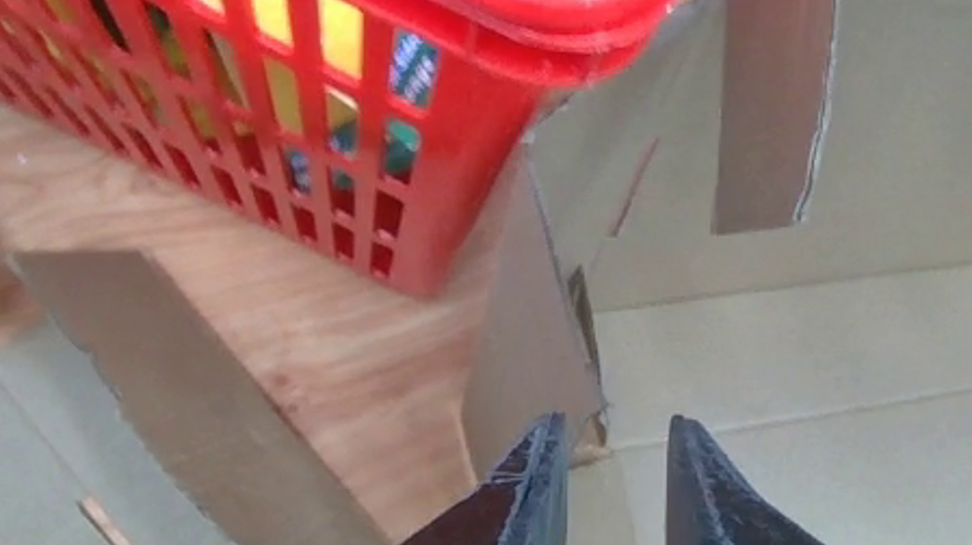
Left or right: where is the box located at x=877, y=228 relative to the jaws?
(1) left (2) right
2
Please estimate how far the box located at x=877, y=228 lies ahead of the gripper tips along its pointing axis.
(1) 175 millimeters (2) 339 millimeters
1
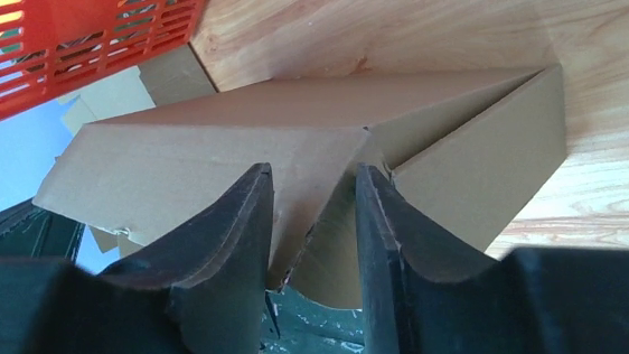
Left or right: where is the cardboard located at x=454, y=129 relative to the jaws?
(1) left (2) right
2
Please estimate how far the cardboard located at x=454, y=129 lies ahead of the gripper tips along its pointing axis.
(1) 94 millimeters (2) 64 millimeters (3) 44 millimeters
3
